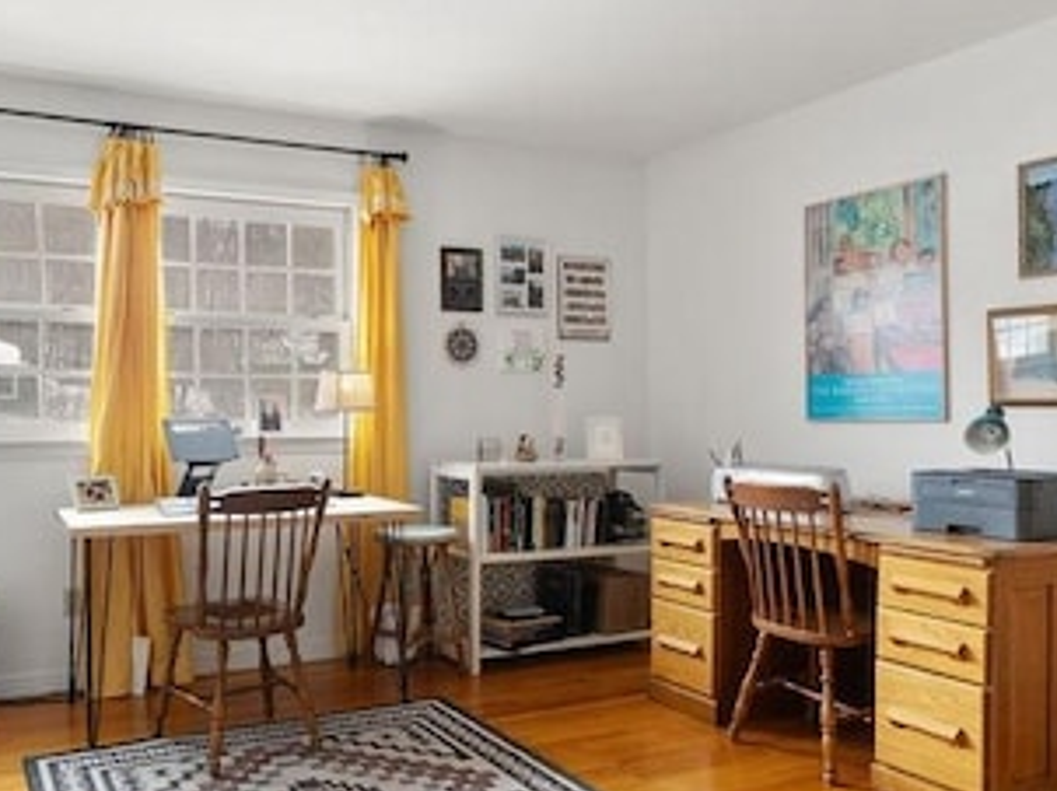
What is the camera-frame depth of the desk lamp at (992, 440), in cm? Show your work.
Edge pixels: (999, 404), (999, 465)
Real size parallel to the image plane ≈ 20.1 cm
Apparent size = 465 − 404 = 61 px
Focal length ≈ 970 px
Distance from the camera = focal length × real size ÷ apparent size = 970 × 20.1 ÷ 61 = 319.6 cm
